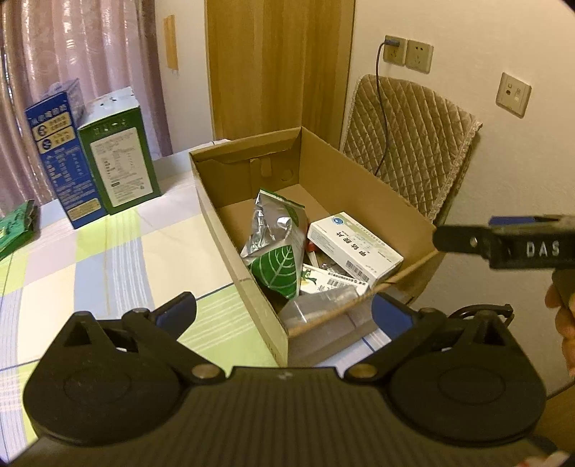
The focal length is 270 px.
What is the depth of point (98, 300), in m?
0.34
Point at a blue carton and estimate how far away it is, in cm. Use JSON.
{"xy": [74, 184], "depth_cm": 39.7}
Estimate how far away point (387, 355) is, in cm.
6.6
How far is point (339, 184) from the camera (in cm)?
42.7
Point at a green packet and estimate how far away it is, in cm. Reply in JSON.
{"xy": [272, 253], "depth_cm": 30.5}
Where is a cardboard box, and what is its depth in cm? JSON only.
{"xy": [112, 135], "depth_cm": 39.0}
